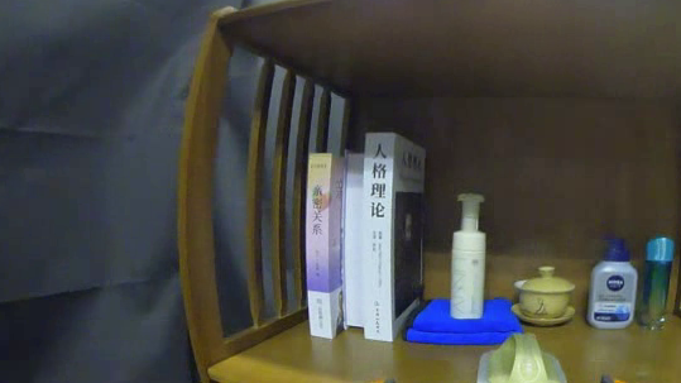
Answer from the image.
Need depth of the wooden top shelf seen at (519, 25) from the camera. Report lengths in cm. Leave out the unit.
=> 33.1
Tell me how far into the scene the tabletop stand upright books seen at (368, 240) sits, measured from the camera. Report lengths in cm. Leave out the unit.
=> 46.3
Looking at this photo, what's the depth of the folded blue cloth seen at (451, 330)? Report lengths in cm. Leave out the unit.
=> 43.3
